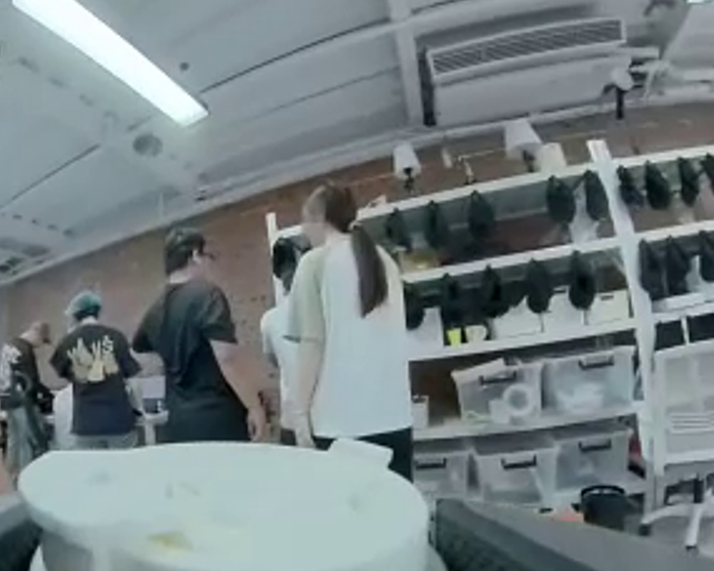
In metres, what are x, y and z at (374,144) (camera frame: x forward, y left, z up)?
(2.973, -0.164, 1.103)

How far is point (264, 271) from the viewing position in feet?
10.308

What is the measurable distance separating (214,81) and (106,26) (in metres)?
1.075

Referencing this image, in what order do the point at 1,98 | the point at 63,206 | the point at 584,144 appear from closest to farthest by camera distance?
the point at 1,98 → the point at 584,144 → the point at 63,206

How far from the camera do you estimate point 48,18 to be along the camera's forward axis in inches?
42.47

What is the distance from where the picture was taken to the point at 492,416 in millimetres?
1873

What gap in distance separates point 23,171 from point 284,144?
2.380 m

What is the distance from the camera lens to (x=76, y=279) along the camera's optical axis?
11.881 feet

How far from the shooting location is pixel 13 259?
3.785 m

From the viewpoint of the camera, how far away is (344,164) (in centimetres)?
306.9

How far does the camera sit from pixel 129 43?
4.577 feet

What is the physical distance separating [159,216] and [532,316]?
3.266 meters

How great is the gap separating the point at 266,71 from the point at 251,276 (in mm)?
1632

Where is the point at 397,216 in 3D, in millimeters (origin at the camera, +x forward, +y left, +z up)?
(2258, -237, 398)

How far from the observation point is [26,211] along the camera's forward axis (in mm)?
3074

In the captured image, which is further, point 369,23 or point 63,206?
point 63,206

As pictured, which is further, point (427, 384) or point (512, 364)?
point (427, 384)

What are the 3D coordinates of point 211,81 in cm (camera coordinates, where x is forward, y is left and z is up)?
(229.1, 90.8, 140.6)

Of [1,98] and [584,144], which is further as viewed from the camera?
[584,144]

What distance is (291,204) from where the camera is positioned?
10.470ft

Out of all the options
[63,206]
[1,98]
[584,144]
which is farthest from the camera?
[63,206]

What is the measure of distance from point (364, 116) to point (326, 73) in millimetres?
635

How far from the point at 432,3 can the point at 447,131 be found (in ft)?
3.102
